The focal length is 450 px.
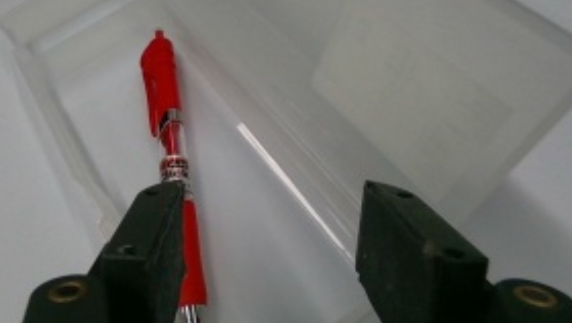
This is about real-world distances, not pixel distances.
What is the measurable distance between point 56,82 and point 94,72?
0.065 ft

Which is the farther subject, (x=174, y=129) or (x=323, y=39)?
(x=174, y=129)

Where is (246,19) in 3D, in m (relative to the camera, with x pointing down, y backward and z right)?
(-0.069, -0.219, -0.020)

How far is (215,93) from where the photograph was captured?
19.6 cm

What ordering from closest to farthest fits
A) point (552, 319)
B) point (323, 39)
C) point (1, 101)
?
point (552, 319)
point (323, 39)
point (1, 101)

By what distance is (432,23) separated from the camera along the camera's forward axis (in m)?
0.110

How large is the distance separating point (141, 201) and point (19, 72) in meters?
0.173

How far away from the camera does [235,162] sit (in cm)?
17.7

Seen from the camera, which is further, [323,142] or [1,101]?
[1,101]

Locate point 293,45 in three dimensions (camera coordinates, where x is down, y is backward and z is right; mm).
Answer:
(-52, -207, 2)

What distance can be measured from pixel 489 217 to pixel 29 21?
241 mm

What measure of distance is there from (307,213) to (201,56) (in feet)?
0.310

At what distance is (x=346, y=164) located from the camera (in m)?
0.174

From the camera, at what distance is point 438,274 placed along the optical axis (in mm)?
72

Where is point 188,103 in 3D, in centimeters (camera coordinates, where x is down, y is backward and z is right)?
(-2.6, -19.5, -4.3)

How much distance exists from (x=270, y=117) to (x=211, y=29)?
62 mm

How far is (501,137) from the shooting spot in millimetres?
104

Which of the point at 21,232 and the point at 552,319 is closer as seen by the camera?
the point at 552,319

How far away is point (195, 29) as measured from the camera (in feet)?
0.714

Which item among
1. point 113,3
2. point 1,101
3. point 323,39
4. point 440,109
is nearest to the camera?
point 440,109

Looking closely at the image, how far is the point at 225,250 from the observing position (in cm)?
15.9

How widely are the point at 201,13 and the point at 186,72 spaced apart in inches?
1.52

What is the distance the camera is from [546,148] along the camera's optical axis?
0.564 feet
